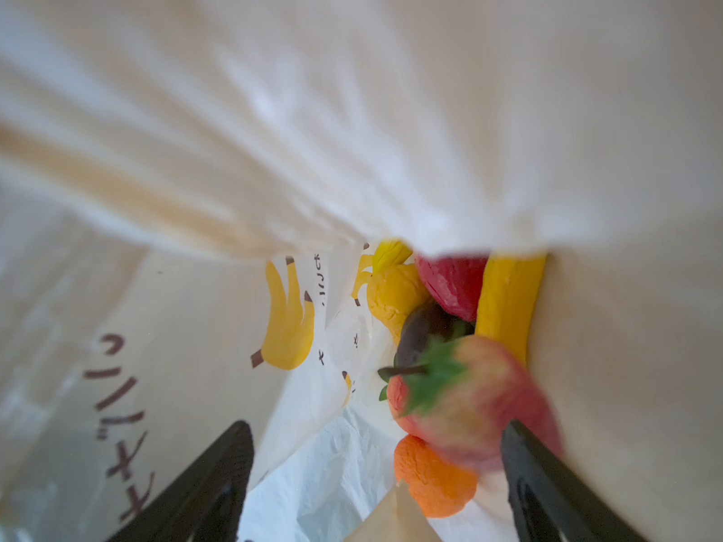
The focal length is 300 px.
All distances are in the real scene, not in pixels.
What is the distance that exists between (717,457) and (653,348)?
0.039m

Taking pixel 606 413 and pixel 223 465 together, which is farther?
pixel 606 413

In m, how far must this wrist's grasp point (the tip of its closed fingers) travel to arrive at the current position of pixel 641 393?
0.125

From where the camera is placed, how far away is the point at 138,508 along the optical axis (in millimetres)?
148

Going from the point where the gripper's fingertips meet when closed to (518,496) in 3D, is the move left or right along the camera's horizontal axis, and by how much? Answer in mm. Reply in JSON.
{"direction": "right", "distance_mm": 37}

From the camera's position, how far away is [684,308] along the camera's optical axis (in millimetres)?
115

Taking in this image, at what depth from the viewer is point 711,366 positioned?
108mm

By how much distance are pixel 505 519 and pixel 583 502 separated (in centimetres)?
18.3

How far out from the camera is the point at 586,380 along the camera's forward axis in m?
0.151

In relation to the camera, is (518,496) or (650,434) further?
(650,434)

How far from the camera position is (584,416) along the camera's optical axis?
152mm

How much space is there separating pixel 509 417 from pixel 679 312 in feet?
0.262

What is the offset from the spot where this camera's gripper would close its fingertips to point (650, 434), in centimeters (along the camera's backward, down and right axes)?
(-3.0, 1.8, 12.1)

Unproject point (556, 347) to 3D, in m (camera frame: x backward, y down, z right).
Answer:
(-0.166, 0.040, 0.110)

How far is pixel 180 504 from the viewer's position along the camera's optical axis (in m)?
0.073

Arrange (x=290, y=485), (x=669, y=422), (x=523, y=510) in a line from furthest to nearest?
(x=290, y=485), (x=669, y=422), (x=523, y=510)

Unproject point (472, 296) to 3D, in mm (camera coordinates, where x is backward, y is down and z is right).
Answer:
(-183, 14, 69)

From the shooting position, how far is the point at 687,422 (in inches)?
4.51

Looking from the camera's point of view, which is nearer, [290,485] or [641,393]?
[641,393]

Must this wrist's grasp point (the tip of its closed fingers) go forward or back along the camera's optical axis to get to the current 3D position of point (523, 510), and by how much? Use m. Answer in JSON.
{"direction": "back", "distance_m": 0.019}

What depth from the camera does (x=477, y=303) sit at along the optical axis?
181mm

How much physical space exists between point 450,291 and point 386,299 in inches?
2.26

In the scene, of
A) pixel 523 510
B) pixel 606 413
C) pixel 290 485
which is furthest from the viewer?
pixel 290 485

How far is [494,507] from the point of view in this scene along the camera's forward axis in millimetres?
206

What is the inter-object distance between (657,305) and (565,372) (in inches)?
2.21

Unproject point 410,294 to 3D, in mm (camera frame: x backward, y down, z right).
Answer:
(-224, 16, 37)

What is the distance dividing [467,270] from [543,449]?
0.120 metres
